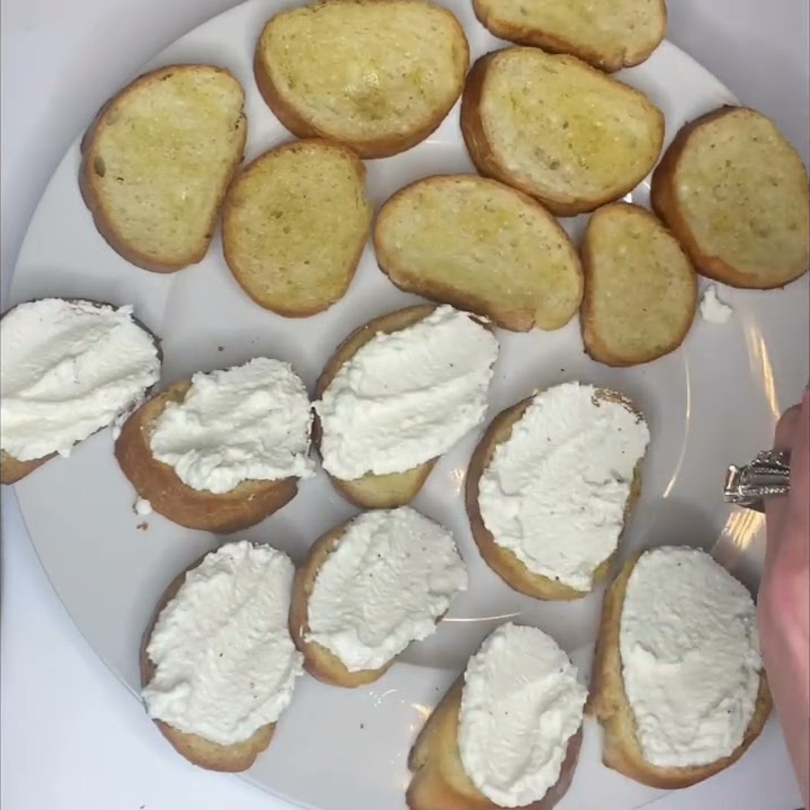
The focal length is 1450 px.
Judge whether the point at column 559, row 488 lies more than 0.28 metres away from the camera. Write 1 for yes and 0 for no.
1
Judge whether the white ricotta cheese located at column 688, row 657 lies more than 0.7 metres away from the camera. Write 1 for yes and 0 for no.
0
Judge whether the bread with ricotta spread located at column 616, row 693 lies more than 0.7 metres away from the camera. Write 1 for yes and 0 for no.
0
Judge whether the point at column 73, row 120 lies more than 0.2 metres away from the camera. Write 1 for yes and 0 for no.
1
Judge whether the point at column 81, row 533 lies more than 0.2 metres away from the camera. Write 1 for yes and 0 for no.
1
Judge whether the point at column 564, row 589 lies more than 0.7 metres away from the camera. Write 1 for yes and 0 for no.
0
